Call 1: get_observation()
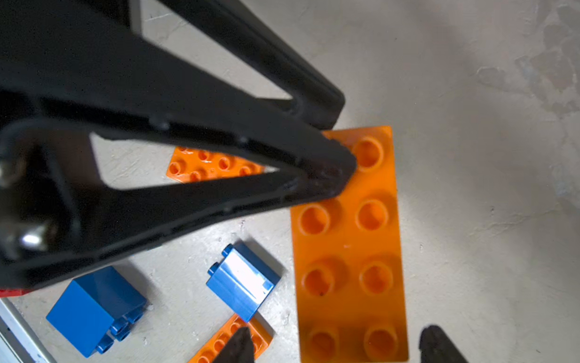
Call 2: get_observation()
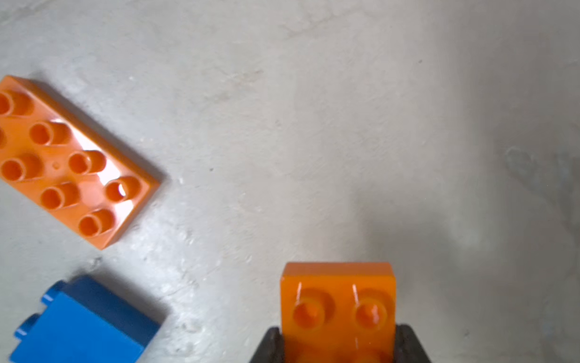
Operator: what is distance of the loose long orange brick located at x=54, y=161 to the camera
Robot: 13.9 centimetres.
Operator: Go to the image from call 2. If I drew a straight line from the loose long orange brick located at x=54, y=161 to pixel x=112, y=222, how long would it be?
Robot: 3.0 centimetres.
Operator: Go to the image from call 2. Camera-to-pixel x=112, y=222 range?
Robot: 14.2 centimetres.
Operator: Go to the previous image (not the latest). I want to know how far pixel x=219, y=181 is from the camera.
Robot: 9.5 centimetres.
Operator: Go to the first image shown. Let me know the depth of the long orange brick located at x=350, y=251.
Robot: 10.2 centimetres.
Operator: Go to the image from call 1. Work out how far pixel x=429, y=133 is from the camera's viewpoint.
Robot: 21.2 centimetres.
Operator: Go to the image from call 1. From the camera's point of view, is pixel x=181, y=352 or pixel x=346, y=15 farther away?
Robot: Pixel x=181, y=352.
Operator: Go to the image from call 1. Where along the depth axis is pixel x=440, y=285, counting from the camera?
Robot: 21.2 centimetres.
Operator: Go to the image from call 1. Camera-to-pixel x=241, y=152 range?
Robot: 7.5 centimetres.
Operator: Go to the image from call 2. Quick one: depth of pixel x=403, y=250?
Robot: 15.1 centimetres.
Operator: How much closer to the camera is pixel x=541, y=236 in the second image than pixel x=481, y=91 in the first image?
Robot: 5.4 centimetres.
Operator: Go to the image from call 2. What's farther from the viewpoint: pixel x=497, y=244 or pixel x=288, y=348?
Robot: Pixel x=497, y=244.
